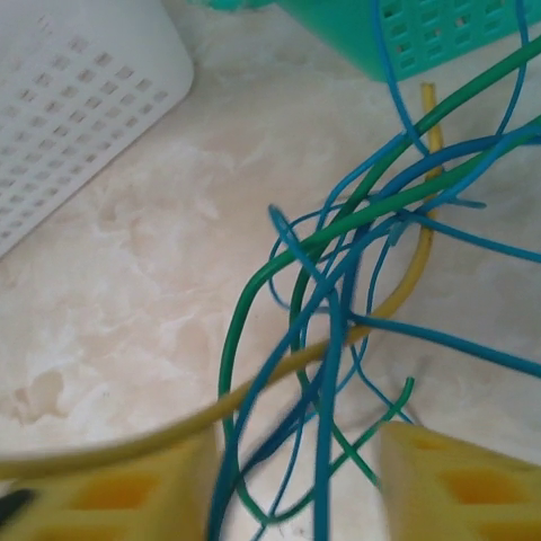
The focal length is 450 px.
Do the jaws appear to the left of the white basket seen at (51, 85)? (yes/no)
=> No
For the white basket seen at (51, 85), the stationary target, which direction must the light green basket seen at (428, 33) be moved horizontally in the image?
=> Left
